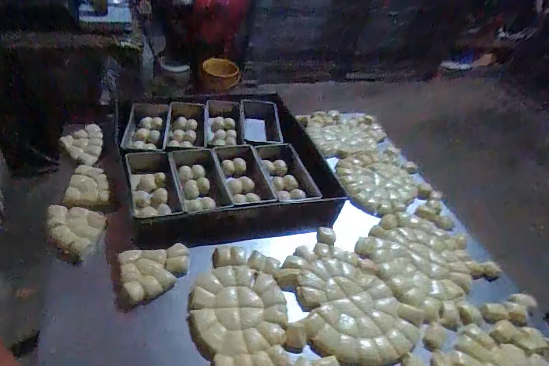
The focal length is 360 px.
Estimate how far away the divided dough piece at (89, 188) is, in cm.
77.9
